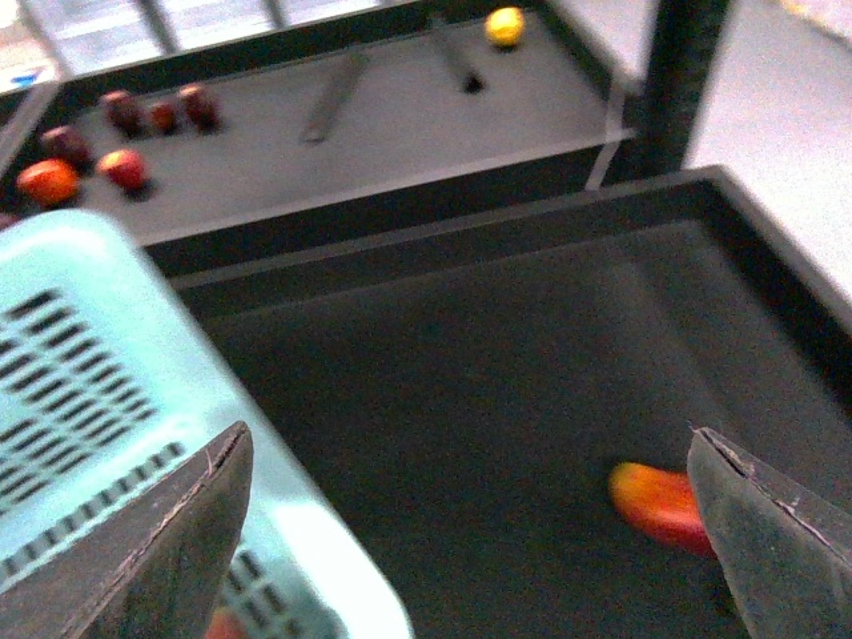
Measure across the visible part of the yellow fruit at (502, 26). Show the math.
Physical span ≈ 8.4 cm
Edges: (486, 26), (523, 26)
Apparent span = 523 − 486 = 37 px
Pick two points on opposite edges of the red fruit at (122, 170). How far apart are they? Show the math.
Physical span ≈ 7.3 cm
Edges: (114, 183), (135, 152)
Apparent span = √((135 − 114)² + (183 − 152)²) = 37 px
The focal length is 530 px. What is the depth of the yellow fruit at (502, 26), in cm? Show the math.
Distance = focal length × physical span / apparent span = 530 × 8.4 / 37 = 120.3 cm
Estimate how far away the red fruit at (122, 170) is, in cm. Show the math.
Distance = focal length × physical span / apparent span = 530 × 7.3 / 37 = 104.6 cm
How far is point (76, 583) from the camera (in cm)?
6.2
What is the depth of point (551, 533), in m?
0.50
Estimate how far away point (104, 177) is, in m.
1.06
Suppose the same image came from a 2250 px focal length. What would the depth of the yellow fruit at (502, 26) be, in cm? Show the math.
Distance = focal length × physical span / apparent span = 2250 × 8.4 / 37 = 510.8 cm
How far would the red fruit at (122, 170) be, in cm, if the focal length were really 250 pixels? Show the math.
Distance = focal length × physical span / apparent span = 250 × 7.3 / 37 = 49.3 cm
